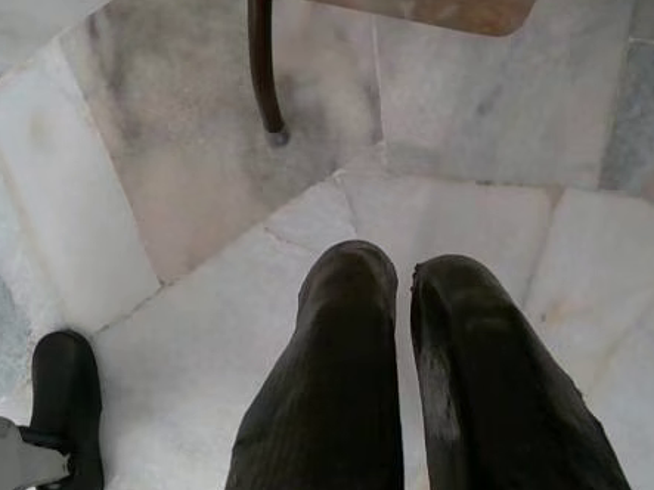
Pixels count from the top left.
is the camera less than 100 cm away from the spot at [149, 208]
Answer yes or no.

yes

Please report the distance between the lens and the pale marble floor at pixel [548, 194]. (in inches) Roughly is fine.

About 25 in from the camera.

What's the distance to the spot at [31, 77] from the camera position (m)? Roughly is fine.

0.69 m from the camera.

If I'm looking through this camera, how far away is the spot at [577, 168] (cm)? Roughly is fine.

The depth is 63 cm.

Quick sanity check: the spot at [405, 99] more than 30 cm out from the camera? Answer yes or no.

yes

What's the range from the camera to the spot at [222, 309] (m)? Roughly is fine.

Estimated at 0.66 m.

